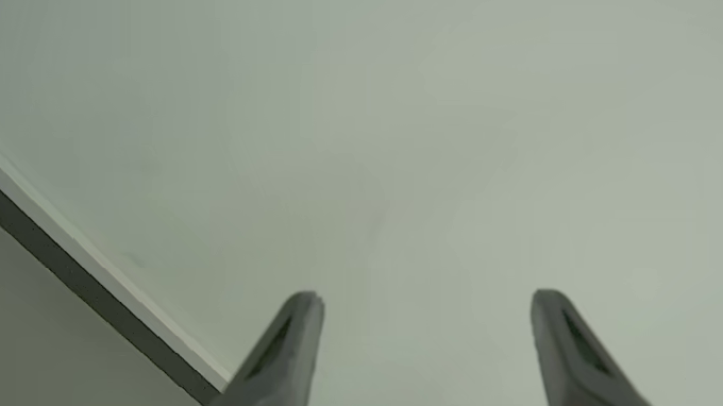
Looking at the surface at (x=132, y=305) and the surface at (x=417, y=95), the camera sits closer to the surface at (x=417, y=95).
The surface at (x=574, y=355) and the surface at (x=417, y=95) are 484 millimetres apart.
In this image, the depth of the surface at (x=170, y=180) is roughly 611 millimetres.
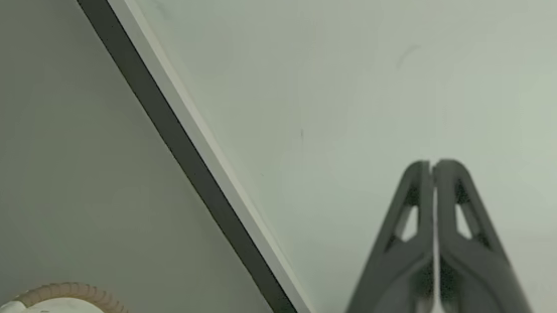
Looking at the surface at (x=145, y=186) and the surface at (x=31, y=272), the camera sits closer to the surface at (x=31, y=272).
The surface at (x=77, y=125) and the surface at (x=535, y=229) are 603 millimetres apart.
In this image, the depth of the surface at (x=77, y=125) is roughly 660 millimetres.
